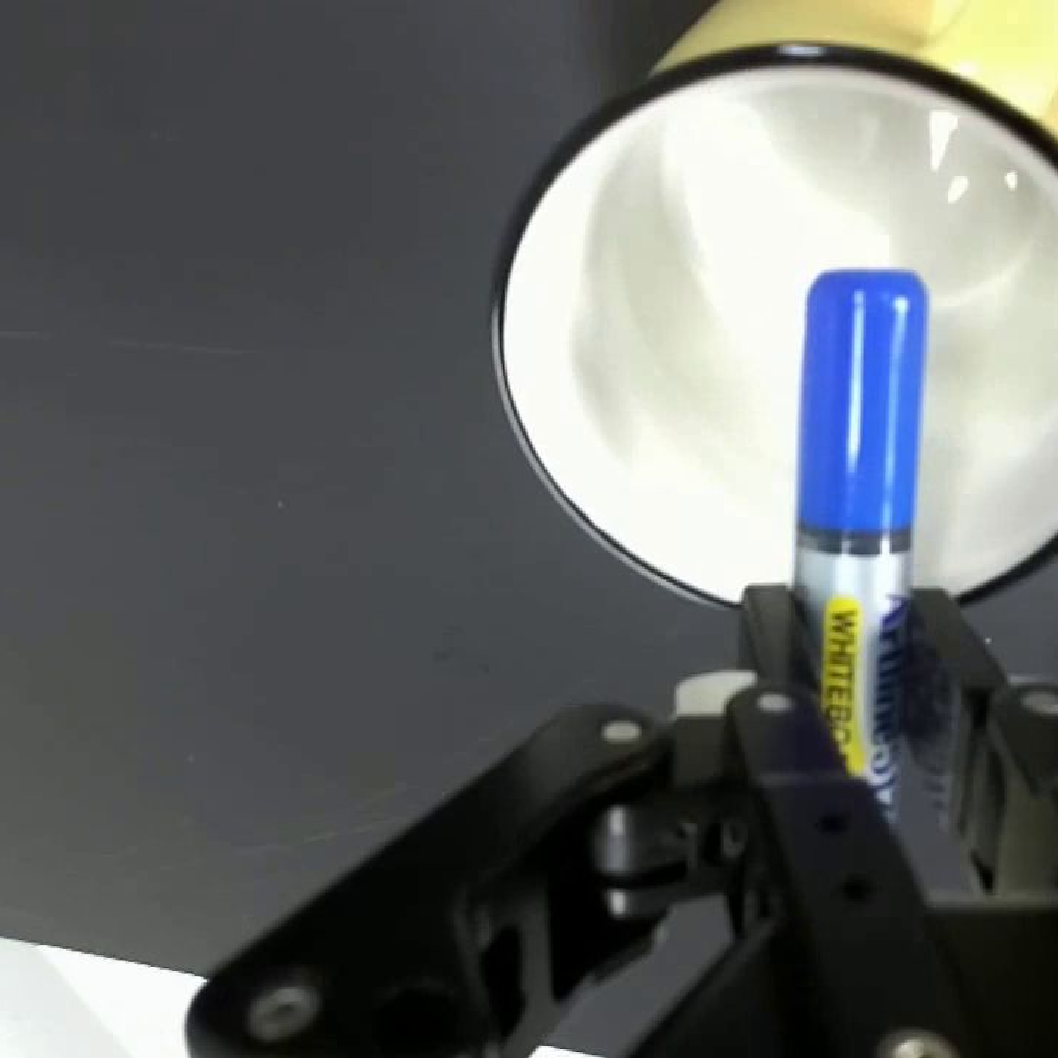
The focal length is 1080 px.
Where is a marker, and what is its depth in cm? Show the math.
Location: (866, 306)
Edges: (798, 536), (908, 543)
Size in pixels = √((908 − 798)² + (543 − 536)²) = 110 px
Physical size ≈ 1.6 cm
Depth = focal length × physical size ÷ size in pixels = 1080 × 1.6 ÷ 110 = 15.7 cm
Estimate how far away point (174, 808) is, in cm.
46.2
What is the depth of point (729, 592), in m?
0.18
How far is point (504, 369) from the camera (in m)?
0.17
